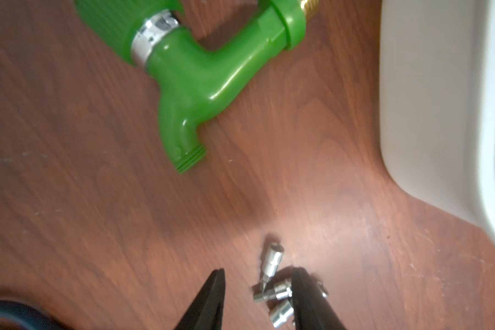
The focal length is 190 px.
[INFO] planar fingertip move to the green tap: Left 30 millimetres / up 84 millimetres
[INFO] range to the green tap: 92 millimetres
